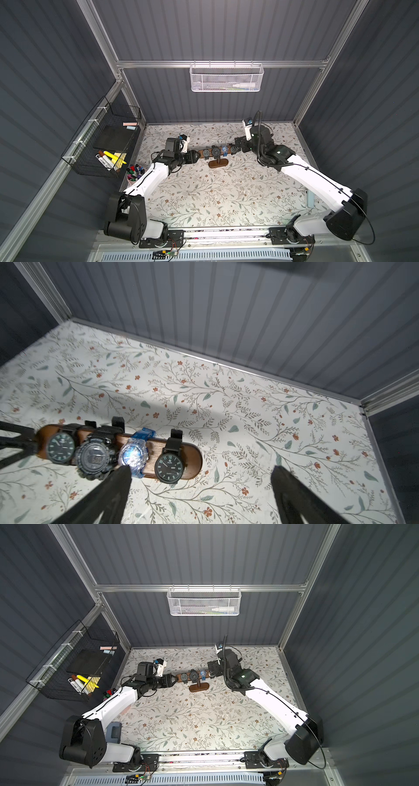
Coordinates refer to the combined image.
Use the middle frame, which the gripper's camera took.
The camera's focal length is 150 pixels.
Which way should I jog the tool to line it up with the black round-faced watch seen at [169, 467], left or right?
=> Left!
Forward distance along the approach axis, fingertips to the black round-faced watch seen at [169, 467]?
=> Close to 71 mm.
